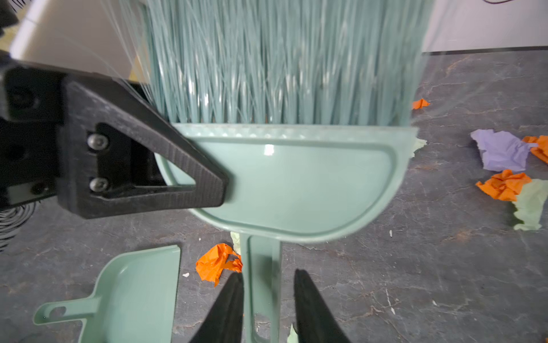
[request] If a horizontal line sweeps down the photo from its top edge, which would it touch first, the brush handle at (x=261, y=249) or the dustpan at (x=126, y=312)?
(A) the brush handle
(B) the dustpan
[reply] (A) the brush handle
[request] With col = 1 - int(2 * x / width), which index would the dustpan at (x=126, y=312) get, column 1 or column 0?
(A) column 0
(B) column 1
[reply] (B) column 1
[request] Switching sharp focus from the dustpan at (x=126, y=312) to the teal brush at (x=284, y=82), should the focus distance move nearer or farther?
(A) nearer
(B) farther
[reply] (A) nearer
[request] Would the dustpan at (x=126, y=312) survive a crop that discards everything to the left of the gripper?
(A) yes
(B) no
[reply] (B) no
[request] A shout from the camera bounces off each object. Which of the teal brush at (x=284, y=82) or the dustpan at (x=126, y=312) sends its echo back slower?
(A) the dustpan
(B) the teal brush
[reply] (A) the dustpan
